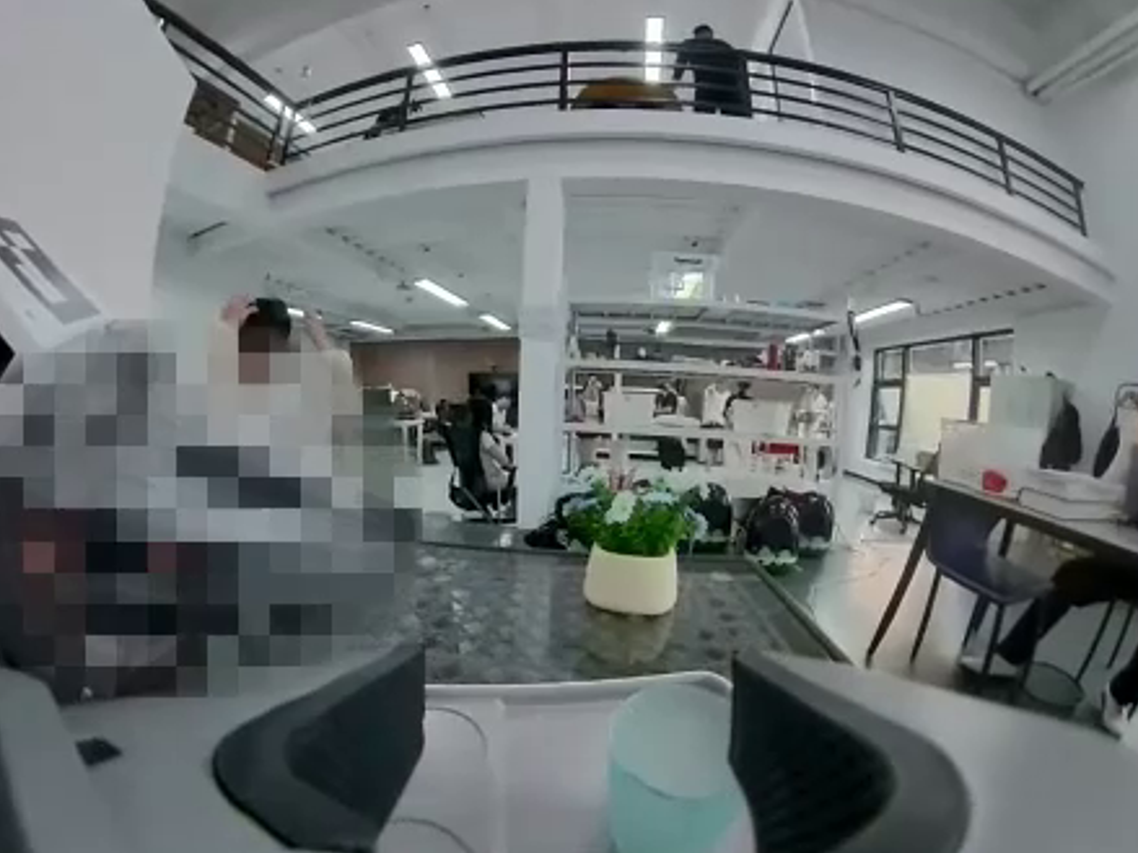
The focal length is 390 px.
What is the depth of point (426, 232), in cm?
342.9
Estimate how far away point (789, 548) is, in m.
1.95
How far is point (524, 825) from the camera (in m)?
0.20
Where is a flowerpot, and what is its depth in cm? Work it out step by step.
Location: (636, 576)
Edges: (584, 578), (677, 585)
Apparent span = √((677 − 584)² + (585 − 578)²) = 93 px
True span ≈ 12.0 cm
Distance = focal length × true span / apparent span = 390 × 12.0 / 93 = 50.3 cm
